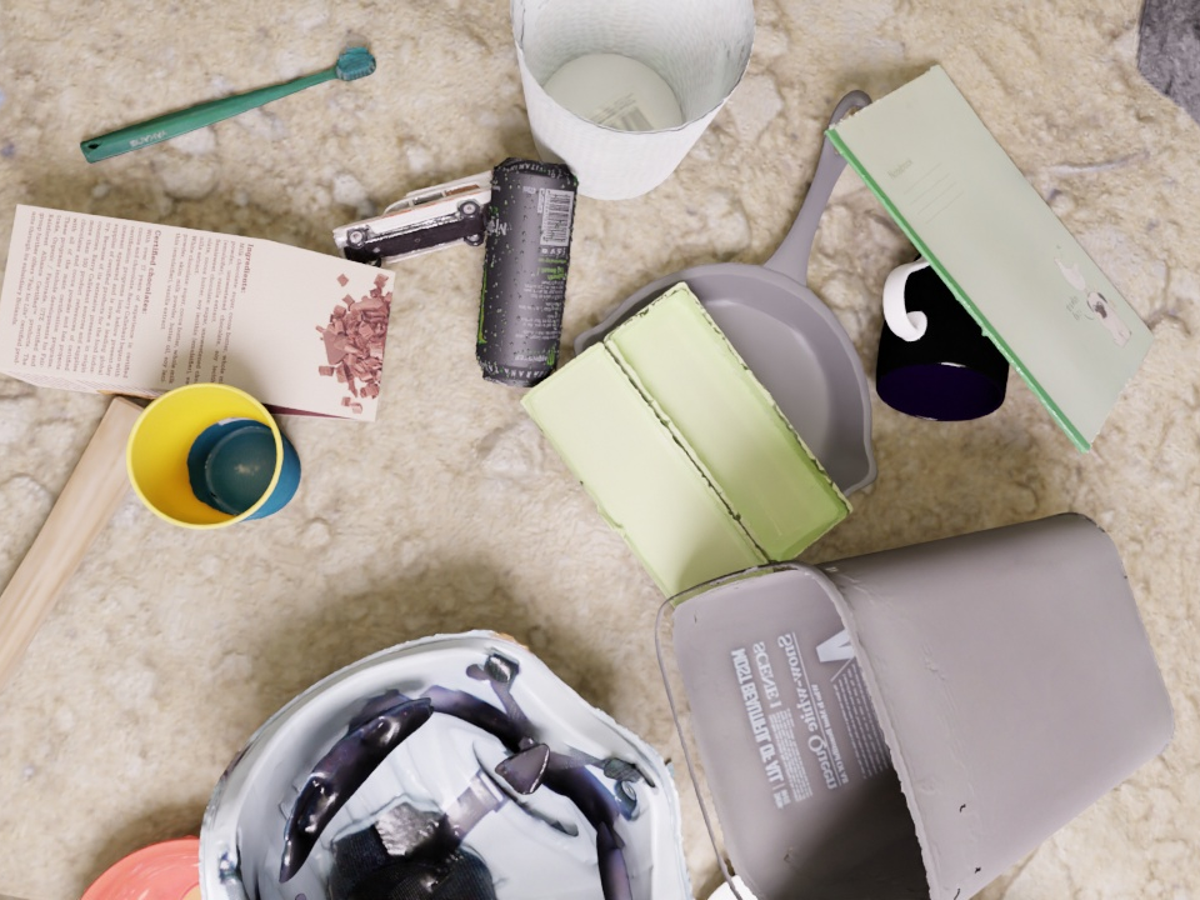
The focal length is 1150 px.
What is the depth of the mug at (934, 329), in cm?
74.7
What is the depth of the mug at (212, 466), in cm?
66.0
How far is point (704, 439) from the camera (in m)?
0.714
